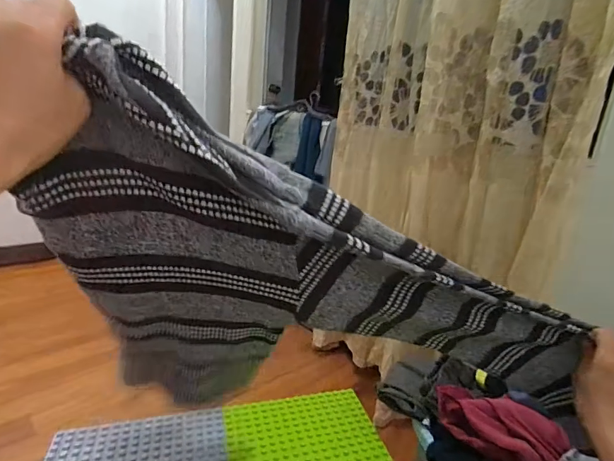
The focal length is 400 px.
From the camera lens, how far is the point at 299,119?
4.832ft

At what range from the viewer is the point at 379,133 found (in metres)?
1.206

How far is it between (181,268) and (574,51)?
0.856 m

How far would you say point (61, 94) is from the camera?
0.264 meters

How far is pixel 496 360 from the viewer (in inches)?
19.50

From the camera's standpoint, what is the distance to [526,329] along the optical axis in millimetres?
471

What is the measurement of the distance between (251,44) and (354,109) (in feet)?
2.151

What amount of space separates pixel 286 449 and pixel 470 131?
829 millimetres

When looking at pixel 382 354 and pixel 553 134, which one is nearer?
pixel 553 134

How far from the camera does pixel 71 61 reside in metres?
0.277

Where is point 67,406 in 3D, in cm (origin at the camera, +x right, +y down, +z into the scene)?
(-65.2, 48.5, 114.5)

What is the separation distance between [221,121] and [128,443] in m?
1.866

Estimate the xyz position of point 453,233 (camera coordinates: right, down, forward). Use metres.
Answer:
(0.371, 0.009, 0.989)

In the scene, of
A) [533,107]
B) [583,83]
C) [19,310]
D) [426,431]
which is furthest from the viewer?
[19,310]

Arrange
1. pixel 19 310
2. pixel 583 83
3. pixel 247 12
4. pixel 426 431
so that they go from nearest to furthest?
pixel 426 431 → pixel 583 83 → pixel 19 310 → pixel 247 12

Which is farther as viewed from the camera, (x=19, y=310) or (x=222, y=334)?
(x=19, y=310)

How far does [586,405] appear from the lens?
430 millimetres

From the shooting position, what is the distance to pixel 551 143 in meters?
0.824

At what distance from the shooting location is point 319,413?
72.7 cm

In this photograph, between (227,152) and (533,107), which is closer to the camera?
(227,152)

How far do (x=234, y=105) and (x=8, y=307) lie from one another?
1.097 meters

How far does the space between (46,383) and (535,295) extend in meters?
1.366

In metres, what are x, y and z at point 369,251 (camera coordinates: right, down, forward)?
(0.057, 0.019, 0.355)
